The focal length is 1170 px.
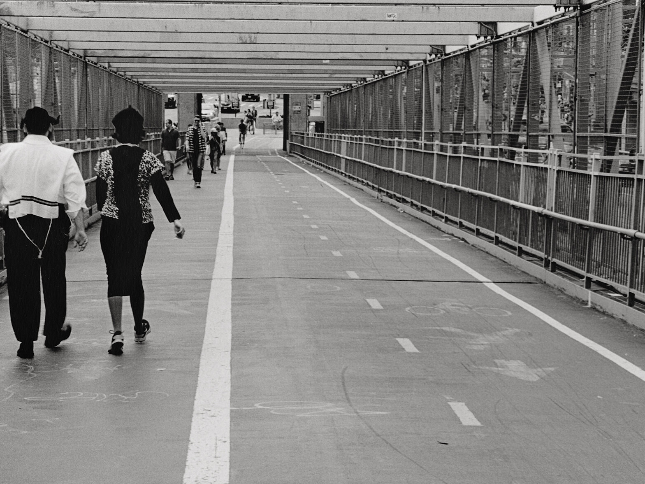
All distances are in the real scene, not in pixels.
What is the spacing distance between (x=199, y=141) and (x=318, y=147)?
20757 mm

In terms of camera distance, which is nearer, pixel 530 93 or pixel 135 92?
pixel 530 93

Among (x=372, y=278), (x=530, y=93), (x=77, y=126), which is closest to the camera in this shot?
(x=372, y=278)

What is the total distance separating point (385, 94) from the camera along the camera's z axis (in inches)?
1612

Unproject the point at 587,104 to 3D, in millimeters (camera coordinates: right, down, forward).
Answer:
(3660, -1900, 16153)

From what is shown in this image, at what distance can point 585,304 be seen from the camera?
38.7 ft

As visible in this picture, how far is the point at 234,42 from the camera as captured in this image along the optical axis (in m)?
27.9

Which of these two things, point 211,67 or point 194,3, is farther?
point 211,67

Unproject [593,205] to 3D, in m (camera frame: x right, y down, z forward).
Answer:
(2.84, -0.38, 12.24)

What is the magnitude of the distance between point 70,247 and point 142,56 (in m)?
18.2

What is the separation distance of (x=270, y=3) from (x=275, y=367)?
47.5ft

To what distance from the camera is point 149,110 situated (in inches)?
2301

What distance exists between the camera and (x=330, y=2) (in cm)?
2062

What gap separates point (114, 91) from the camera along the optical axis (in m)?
38.2

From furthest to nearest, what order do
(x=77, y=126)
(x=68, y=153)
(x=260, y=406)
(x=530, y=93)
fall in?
(x=77, y=126), (x=530, y=93), (x=68, y=153), (x=260, y=406)

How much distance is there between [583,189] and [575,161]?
386 centimetres

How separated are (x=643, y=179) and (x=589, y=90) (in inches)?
220

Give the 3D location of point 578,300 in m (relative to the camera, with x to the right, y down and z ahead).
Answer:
(2.63, 0.60, 12.04)

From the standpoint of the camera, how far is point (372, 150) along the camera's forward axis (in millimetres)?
33402

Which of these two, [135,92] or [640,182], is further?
[135,92]

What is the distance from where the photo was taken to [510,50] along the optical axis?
21865 millimetres

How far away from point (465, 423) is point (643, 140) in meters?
7.79

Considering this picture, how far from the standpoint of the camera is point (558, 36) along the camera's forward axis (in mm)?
18408
